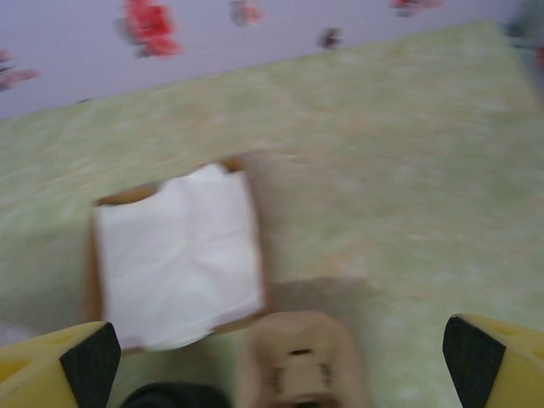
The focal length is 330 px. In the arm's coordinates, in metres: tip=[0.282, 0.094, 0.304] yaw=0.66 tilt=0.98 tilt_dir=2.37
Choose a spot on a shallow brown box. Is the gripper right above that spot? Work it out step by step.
Shallow brown box: at (93, 309)
Spot straight below the gripper: (336, 375)
Error right in the picture ≈ -0.275 m
Error up in the picture ≈ 0.078 m
Picture right, in the arm's axes = (cos(yaw), sin(yaw)) = (cos(0.66), sin(0.66)) = (0.790, 0.613)
Picture up, in the arm's axes = (-sin(yaw), cos(yaw)) = (-0.613, 0.790)
Move = error right × picture right + error up × picture up = -0.275 × (0.790, 0.613) + 0.078 × (-0.613, 0.790) = (-0.265, -0.107) m
New position = tip + move = (0.282, 0.094) + (-0.265, -0.107) = (0.017, -0.013) m
Length of the move = √((-0.265)² + (-0.107)²) = 0.286 m
Lined up (within 0.02 m)? 0.286 ≥ 0.02, so no
